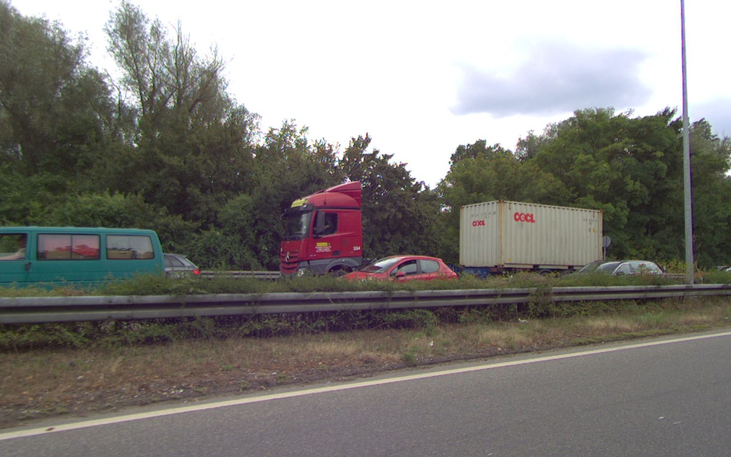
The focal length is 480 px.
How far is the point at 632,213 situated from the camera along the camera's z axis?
42.0 metres

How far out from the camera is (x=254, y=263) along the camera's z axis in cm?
2477

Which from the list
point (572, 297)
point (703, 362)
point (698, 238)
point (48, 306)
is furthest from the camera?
point (698, 238)

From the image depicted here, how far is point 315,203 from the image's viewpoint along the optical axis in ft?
51.4

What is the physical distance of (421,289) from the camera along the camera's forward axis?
28.3 feet

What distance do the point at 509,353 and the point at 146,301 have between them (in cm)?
507

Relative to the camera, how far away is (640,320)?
396 inches

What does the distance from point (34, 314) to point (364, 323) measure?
15.8 feet

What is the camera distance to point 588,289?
11.5 m

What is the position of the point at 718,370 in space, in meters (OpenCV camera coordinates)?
(4.48, 1.75, 6.46)

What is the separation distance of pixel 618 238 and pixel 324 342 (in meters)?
40.3

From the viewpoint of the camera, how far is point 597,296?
1164 centimetres

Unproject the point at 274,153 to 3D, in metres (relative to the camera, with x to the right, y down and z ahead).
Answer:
(-7.43, -5.82, 38.89)

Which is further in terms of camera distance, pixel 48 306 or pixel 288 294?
pixel 288 294

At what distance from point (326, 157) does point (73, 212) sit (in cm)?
1441

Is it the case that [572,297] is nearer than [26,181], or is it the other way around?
[572,297]

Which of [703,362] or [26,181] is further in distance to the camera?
[26,181]

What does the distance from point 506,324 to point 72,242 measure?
8800 millimetres

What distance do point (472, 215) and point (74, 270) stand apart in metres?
15.5

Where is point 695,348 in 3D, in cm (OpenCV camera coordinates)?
(507, 180, 780)

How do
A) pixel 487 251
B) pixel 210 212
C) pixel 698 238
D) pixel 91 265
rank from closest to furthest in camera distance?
pixel 91 265 < pixel 487 251 < pixel 210 212 < pixel 698 238

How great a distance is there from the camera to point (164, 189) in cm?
2571

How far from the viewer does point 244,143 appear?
108 ft
